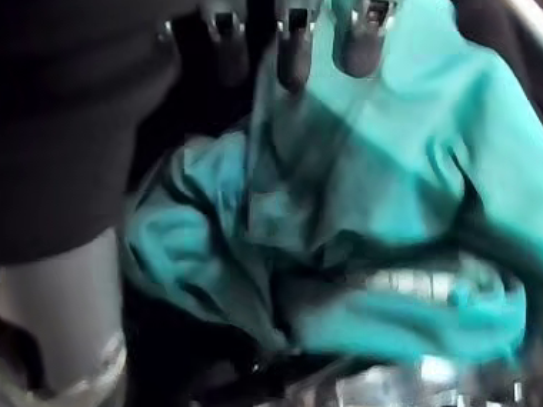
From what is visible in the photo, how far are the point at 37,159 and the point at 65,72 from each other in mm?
13

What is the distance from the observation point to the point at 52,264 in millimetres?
70

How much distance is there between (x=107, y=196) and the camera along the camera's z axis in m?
0.071

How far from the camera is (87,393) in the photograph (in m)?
0.086

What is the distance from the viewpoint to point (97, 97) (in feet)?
0.190

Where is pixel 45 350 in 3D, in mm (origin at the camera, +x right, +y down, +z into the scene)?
(-39, 25, 77)

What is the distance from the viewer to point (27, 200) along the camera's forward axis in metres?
0.062

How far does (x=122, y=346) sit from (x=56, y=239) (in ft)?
0.107

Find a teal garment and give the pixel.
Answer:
(389, 212)

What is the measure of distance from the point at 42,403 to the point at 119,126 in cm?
5.6

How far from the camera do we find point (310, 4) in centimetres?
13.6

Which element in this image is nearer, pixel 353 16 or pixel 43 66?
pixel 43 66

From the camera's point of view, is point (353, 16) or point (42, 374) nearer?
point (42, 374)

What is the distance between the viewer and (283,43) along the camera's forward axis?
0.504 ft

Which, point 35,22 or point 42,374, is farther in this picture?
point 42,374

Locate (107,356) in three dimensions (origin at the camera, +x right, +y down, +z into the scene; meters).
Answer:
(-0.031, 0.029, 0.086)

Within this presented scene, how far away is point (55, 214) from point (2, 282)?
15 millimetres

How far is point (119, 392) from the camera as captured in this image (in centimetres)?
9.3
